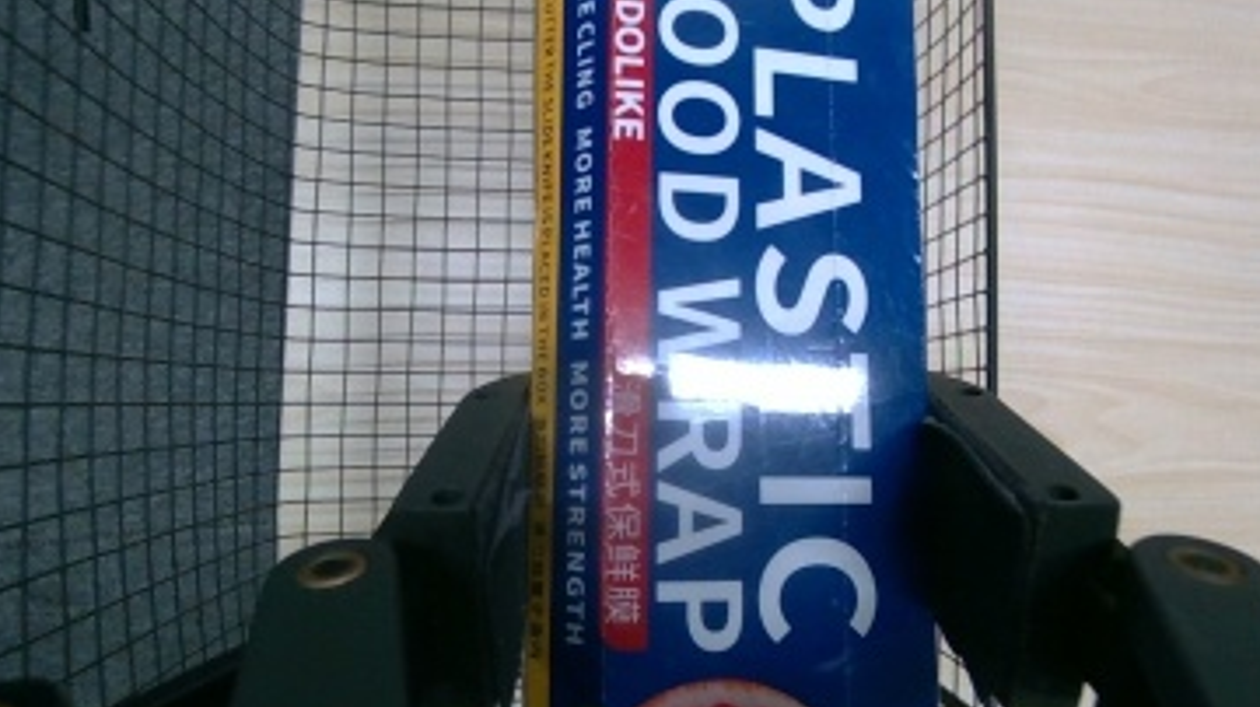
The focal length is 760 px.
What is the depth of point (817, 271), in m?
0.082
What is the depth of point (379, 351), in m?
0.346
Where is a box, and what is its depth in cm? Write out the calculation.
Location: (733, 638)
Endpoints: (533, 381), (922, 381)
Apparent span = 922 - 533 = 389 px
Physical span ≈ 4.2 cm
Distance from the camera = focal length × physical span / apparent span = 760 × 4.2 / 389 = 8.2 cm
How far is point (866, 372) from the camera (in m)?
0.082
